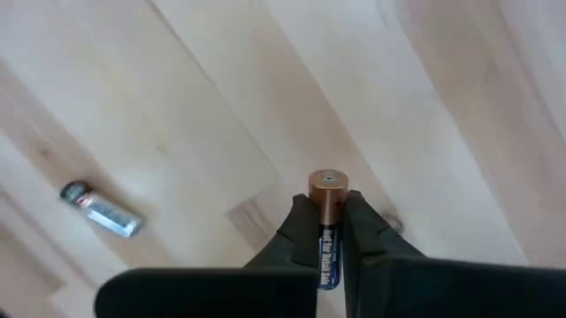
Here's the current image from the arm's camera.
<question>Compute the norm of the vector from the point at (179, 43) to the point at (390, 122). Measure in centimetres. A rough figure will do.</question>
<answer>Looks like 11 centimetres.</answer>
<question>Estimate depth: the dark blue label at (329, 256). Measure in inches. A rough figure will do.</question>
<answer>3 inches, roughly.</answer>
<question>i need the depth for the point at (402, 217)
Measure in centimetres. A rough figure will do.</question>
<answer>I'd estimate 15 centimetres.</answer>
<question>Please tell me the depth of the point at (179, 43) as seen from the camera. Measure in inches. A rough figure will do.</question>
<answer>Looks like 5 inches.</answer>
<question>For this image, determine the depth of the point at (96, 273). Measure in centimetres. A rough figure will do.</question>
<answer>I'd say 20 centimetres.</answer>
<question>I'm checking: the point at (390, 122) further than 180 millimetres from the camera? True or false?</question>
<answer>false</answer>
